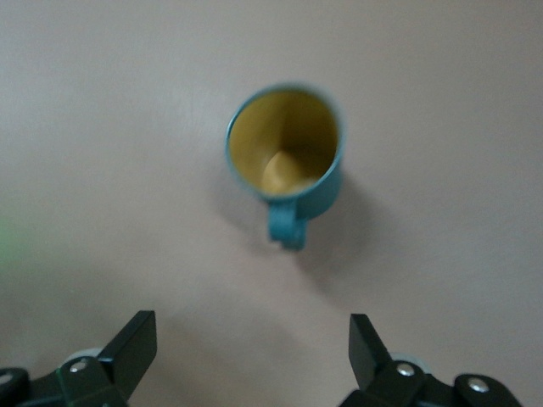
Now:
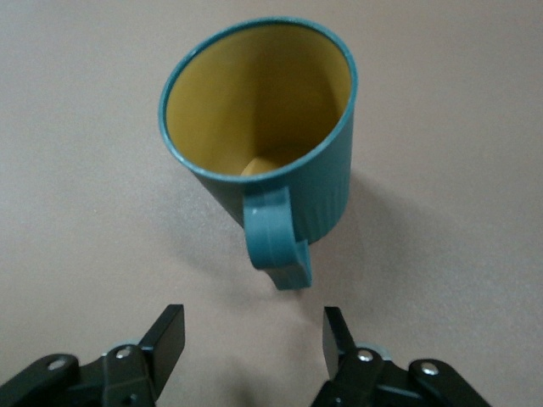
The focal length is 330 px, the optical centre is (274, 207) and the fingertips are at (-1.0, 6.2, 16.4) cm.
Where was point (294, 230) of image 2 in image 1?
[296, 219]
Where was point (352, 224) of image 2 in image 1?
[338, 211]
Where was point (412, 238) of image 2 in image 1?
[382, 231]
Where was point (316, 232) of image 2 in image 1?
[312, 214]
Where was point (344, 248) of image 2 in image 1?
[330, 225]
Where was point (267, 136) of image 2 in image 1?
[289, 141]
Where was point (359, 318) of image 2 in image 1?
[331, 271]
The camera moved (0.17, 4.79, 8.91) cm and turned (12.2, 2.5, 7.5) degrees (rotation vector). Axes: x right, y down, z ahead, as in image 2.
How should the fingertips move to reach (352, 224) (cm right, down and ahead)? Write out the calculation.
In image 1: (338, 211)
Lens distortion: small
With the camera's turn undone = (338, 211) rotated by (-12.2, -2.5, -7.5) degrees = (329, 274)
Shift in y = 274 - 224 = 50 px
Pixels from centre = 274 - 207 = 67 px
Depth = (focal length * move down - pixels from centre * move ahead) / shift = (330 * 4.79 - 67 * 8.91) / 50 = (1580.7 - 596.97) / 50 = 983.73 / 50 = 19.7 cm
Right of the camera = (x - centre x) * depth / focal length = (352 - 274) * 19.7 / 330 = 4.7 cm
Down from the camera = (y - centre y) * depth / focal length = (224 - 207) * 19.7 / 330 = 1.0 cm
From the fingertips = (right, down, depth) - fingertips = (4.7, 1.0, 19.7) - (-1.0, 6.2, 16.4) = (5.7, -5.2, 3.3) cm
Between the fingers? no
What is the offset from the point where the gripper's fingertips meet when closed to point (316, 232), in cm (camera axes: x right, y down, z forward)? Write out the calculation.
In image 1: (312, 214)
Lens distortion: small
With the camera's turn undone = (312, 214) rotated by (-12.2, -2.5, -7.5) degrees = (304, 281)
Shift in y = 281 - 232 = 49 px
Pixels from centre = 281 - 207 = 74 px
Depth = (focal length * move down - pixels from centre * move ahead) / shift = (330 * 4.79 - 74 * 8.91) / 49 = (1580.7 - 659.34) / 49 = 921.36 / 49 = 18.8 cm
Right of the camera = (x - centre x) * depth / focal length = (316 - 274) * 18.8 / 330 = 2.4 cm
Down from the camera = (y - centre y) * depth / focal length = (232 - 207) * 18.8 / 330 = 1.4 cm
From the fingertips = (right, down, depth) - fingertips = (2.4, 1.4, 18.8) - (-1.0, 6.2, 16.4) = (3.4, -4.8, 2.4) cm
Between the fingers? no
